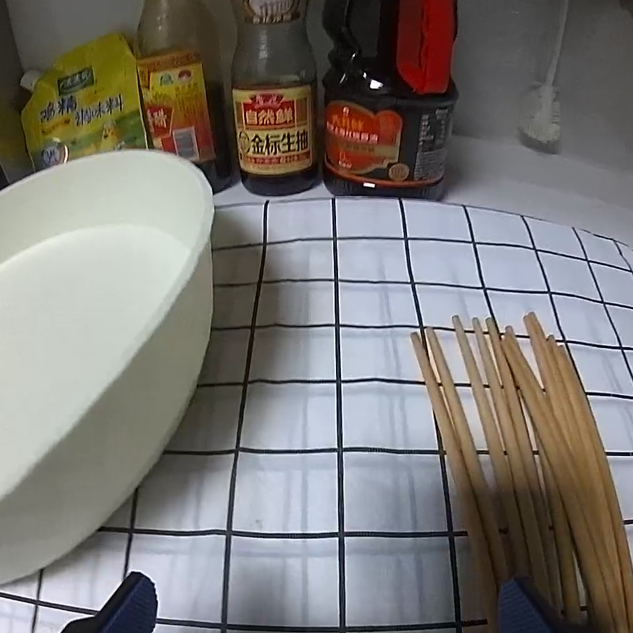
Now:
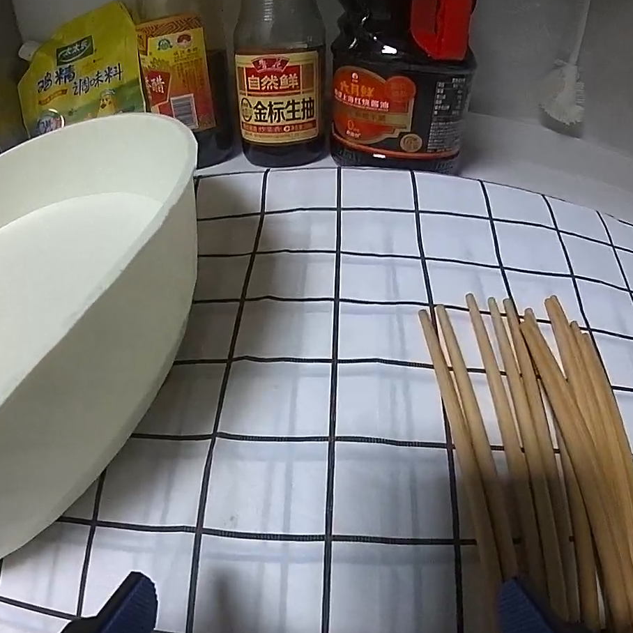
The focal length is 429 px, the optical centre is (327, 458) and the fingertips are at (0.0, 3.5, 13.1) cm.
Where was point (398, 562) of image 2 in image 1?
[402, 553]
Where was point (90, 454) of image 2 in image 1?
[130, 470]
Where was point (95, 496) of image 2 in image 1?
[131, 507]
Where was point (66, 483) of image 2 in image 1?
[107, 497]
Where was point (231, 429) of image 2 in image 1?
[252, 444]
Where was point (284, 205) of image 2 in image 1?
[284, 235]
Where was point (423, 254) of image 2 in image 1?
[412, 279]
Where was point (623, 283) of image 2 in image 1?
[597, 295]
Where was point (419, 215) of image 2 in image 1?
[408, 241]
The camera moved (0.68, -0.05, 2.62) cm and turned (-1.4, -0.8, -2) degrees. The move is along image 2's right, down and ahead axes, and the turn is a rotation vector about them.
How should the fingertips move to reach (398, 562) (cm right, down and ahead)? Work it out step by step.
In image 1: (402, 553)
Lens distortion: small
With the camera's turn undone = (402, 553) rotated by (1.4, 0.8, 2) degrees = (405, 545)
Parallax in y = 545 - 562 = -17 px
Pixels from centre = 545 - 458 = 87 px
Depth = (focal length * move down - pixels from centre * move ahead) / parallax = (429 * (-0.05) - 87 * 2.62) / (-17) = (-21.45 - 227.94) / (-17) = -249.39 / (-17) = 14.7 cm
Right of the camera ≈ 2.5 cm
Down from the camera ≈ 3.7 cm
From the fingertips = (right, down, depth) - fingertips = (2.5, 3.7, 14.7) - (0.0, 3.5, 13.1) = (2.5, 0.2, 1.6) cm
Would closing now pinch that exact spot? no
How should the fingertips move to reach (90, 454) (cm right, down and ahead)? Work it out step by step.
In image 1: (130, 470)
Lens distortion: too large to triangulate
Estimated depth ≈ 13.1 cm
Right of the camera ≈ -8.1 cm
Down from the camera ≈ -0.1 cm
From the fingertips = (right, down, depth) - fingertips = (-8.1, -0.1, 13.1) - (0.0, 3.5, 13.1) = (-8.1, -3.6, 0.0) cm
Would closing now pinch that exact spot? no
